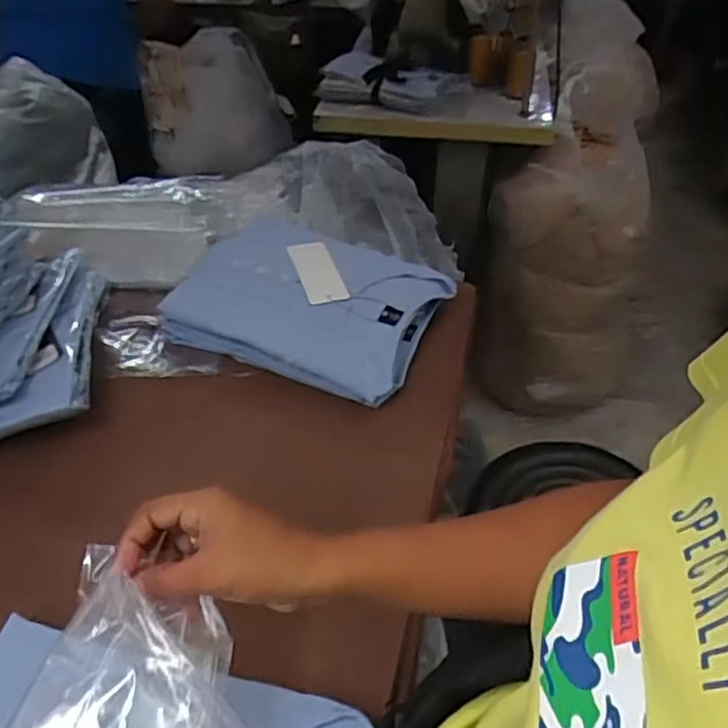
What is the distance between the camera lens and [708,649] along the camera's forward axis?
0.190m

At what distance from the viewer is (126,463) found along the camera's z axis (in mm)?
651

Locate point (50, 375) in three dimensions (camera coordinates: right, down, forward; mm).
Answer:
(-303, 11, 652)

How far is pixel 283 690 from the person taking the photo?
46.4 cm

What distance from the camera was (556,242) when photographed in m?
1.450

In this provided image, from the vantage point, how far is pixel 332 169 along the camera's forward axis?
101.5 centimetres

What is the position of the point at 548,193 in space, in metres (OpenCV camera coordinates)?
(0.391, -0.361, 1.431)

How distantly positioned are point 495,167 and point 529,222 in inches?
8.03

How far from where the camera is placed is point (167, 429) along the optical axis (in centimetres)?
67.6

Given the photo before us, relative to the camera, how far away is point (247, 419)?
2.260 feet

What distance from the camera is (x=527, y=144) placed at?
1479 mm

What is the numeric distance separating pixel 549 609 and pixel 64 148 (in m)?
1.073

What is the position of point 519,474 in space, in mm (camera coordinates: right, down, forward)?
(245, 174, 1063)

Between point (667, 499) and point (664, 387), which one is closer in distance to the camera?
point (667, 499)

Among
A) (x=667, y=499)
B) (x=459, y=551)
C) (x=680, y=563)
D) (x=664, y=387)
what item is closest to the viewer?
(x=680, y=563)

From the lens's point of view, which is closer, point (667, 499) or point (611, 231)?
point (667, 499)

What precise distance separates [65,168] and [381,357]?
710 mm

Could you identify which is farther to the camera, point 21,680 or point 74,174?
point 74,174

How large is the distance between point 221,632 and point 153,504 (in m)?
0.088

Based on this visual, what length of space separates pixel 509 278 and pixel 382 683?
118.8cm

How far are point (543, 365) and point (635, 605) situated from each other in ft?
4.926

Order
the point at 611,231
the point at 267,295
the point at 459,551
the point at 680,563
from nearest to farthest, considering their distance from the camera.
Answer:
1. the point at 680,563
2. the point at 459,551
3. the point at 267,295
4. the point at 611,231

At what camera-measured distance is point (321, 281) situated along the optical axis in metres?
0.763
